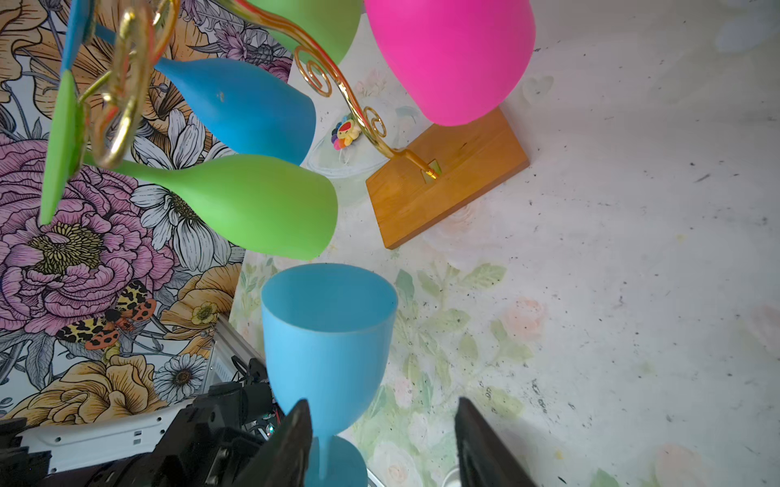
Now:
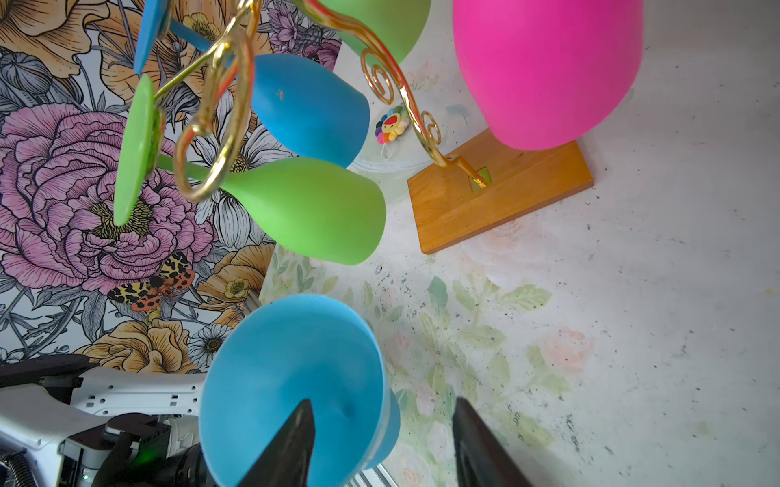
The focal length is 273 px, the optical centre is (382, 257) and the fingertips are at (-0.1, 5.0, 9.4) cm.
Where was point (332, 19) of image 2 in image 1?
[262, 17]
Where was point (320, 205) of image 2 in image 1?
[266, 197]
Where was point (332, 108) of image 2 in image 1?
[276, 108]
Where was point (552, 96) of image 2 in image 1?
[462, 67]
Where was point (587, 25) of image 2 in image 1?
out of view
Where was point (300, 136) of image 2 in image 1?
[243, 136]
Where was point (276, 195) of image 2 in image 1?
[219, 190]
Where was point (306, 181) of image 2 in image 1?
[249, 174]
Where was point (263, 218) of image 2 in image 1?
[206, 214]
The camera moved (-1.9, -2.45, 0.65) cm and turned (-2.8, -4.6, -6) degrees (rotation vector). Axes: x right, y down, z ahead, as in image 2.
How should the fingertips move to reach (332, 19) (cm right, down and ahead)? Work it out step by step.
Same point in image 1: (262, 17)
Lens distortion: small
Without the rotation = (262, 17) rotated by (2.8, 4.6, 6) degrees = (309, -11)
Disparity in y = -11 − 19 = -30 px
Pixels from centre = -11 − 257 = -268 px
Depth = (focal length × move down − pixels from centre × move ahead) ÷ disparity = (273 × (-2.45) − (-268) × 0.65) ÷ (-30) = (-668.85 − (-174.2)) ÷ (-30) = -494.65 ÷ (-30) = 16.5 cm
Right of the camera ≈ -3.0 cm
Down from the camera ≈ -13.5 cm
Offset = (right, down, depth) − fingertips = (-3.0, -13.5, 16.5) − (-0.1, 5.0, 9.4) = (-2.9, -18.5, 7.1) cm
Between the fingers? no
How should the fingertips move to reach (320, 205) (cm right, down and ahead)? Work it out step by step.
Same point in image 1: (266, 197)
Lens distortion: small
Without the rotation = (266, 197) rotated by (2.8, 4.6, 6) degrees = (297, 174)
Disparity in y = 174 − 205 = -31 px
Pixels from centre = 174 − 257 = -83 px
Depth = (focal length × move down − pixels from centre × move ahead) ÷ disparity = (273 × (-2.45) − (-83) × 0.65) ÷ (-31) = (-668.85 − (-53.95)) ÷ (-31) = -614.9 ÷ (-31) = 19.8 cm
Right of the camera ≈ -4.5 cm
Down from the camera ≈ -3.5 cm
Offset = (right, down, depth) − fingertips = (-4.5, -3.5, 19.8) − (-0.1, 5.0, 9.4) = (-4.4, -8.5, 10.4) cm
Between the fingers? no
